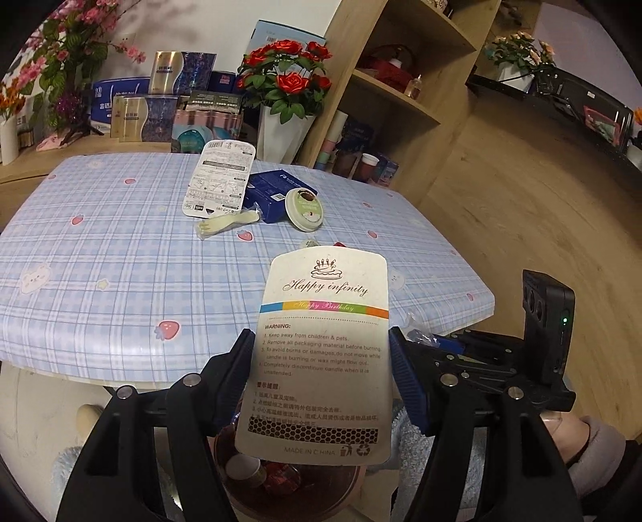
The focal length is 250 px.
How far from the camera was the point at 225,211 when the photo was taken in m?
0.407

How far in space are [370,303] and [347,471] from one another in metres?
0.403

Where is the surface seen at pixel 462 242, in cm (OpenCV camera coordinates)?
(53.7, -9.2, 81.4)

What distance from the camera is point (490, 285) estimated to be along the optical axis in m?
0.707

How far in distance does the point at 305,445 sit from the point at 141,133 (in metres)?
0.933

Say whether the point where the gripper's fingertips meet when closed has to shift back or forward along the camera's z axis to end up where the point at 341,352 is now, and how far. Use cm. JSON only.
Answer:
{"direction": "back", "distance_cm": 2.9}

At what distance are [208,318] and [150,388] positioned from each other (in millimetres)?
111

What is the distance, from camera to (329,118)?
634 mm

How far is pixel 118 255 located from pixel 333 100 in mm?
658

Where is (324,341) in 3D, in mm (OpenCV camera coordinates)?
(2, 33, 104)

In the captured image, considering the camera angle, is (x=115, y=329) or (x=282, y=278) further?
(x=115, y=329)

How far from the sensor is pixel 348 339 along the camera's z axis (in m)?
0.106

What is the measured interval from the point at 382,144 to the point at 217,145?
85.1 centimetres

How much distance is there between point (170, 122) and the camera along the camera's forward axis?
60.2cm

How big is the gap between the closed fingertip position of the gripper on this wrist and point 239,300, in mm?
196

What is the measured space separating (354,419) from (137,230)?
0.393m

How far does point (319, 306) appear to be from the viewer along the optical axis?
0.115m

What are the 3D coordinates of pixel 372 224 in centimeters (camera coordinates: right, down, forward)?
(13.5, -10.7, 60.4)

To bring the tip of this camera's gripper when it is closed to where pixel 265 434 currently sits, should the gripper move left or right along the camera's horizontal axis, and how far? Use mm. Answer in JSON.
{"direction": "left", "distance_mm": 22}

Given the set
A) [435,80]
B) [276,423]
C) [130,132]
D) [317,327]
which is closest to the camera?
[276,423]

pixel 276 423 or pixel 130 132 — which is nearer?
pixel 276 423

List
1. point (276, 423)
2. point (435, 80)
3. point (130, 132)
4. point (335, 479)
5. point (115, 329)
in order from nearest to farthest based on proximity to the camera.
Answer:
point (276, 423), point (115, 329), point (335, 479), point (130, 132), point (435, 80)

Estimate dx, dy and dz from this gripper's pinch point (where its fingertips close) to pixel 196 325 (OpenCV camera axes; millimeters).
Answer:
(-139, 31, 119)

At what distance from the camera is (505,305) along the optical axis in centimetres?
64.9

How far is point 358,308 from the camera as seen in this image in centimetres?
11.6

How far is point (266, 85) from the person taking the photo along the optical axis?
52.0 cm

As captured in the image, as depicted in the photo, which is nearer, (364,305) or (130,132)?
(364,305)
